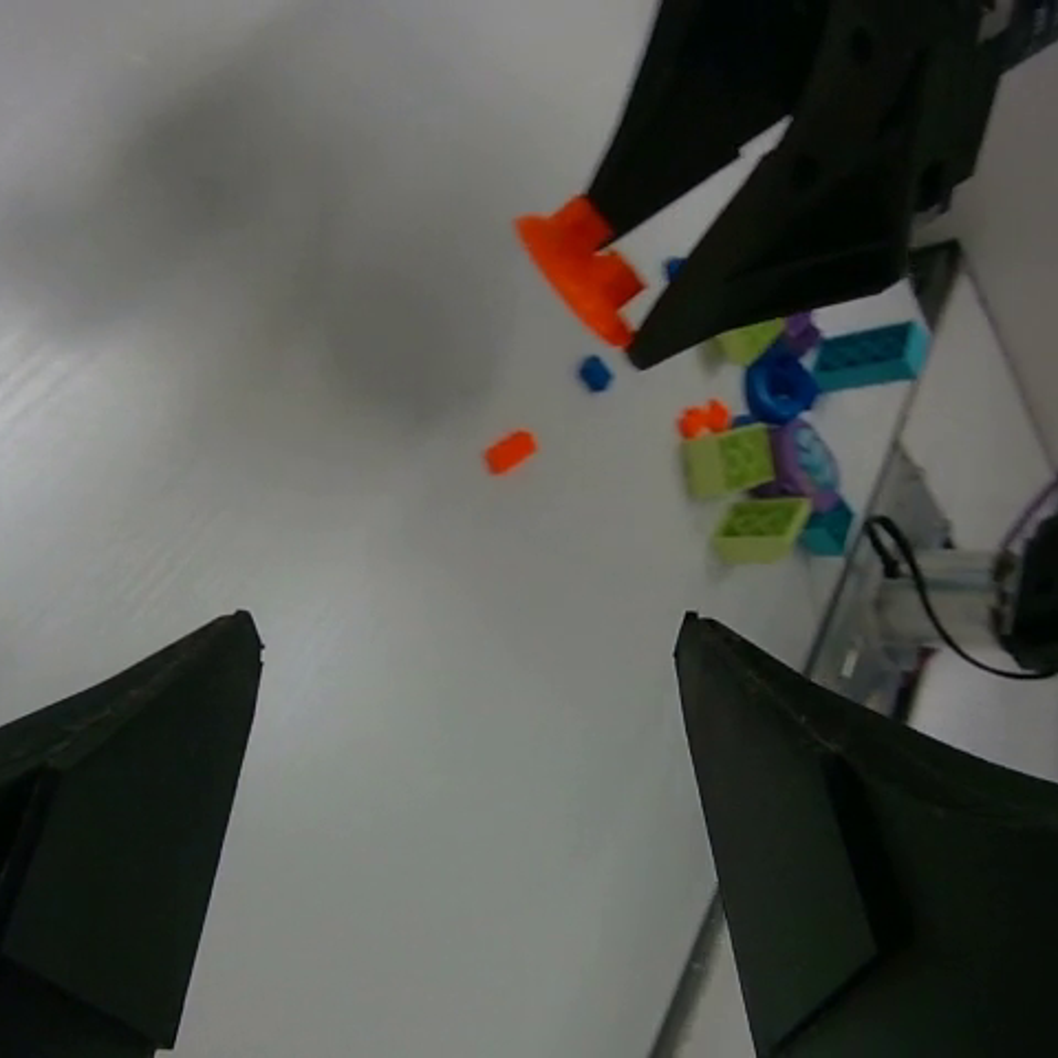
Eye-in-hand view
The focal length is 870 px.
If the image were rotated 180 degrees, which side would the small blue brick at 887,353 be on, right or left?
Left
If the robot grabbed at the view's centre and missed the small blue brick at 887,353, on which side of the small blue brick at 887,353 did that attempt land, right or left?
Left
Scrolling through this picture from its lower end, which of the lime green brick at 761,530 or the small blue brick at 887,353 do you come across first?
The lime green brick
